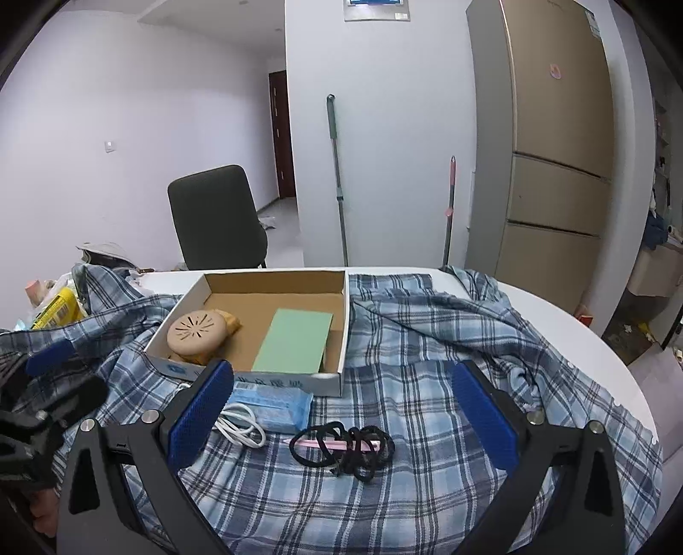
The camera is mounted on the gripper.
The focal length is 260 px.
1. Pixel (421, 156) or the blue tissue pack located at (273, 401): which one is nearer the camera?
the blue tissue pack located at (273, 401)
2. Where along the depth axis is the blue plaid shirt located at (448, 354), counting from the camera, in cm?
approx. 28.9 cm
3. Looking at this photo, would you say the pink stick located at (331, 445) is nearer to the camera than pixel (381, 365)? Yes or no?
yes
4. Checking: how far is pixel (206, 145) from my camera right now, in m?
approx. 2.188 m
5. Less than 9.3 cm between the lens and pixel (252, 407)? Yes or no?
no
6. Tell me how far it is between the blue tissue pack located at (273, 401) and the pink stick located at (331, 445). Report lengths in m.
approx. 0.067 m
